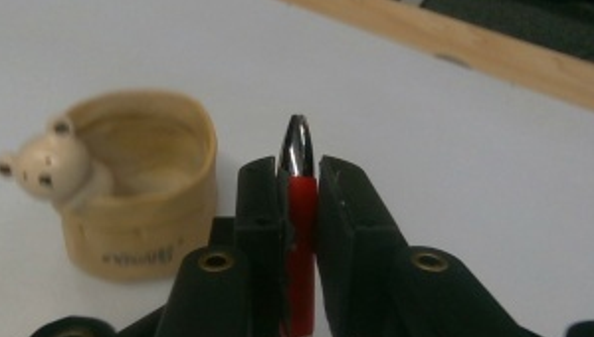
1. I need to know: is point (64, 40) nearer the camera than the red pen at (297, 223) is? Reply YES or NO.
NO
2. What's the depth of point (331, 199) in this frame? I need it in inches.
3.6 inches
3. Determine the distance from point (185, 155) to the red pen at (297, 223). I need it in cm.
15.5 centimetres
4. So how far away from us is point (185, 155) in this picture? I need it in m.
0.239 metres
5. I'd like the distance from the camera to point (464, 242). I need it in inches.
10.4 inches
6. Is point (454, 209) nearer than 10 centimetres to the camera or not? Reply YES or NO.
NO
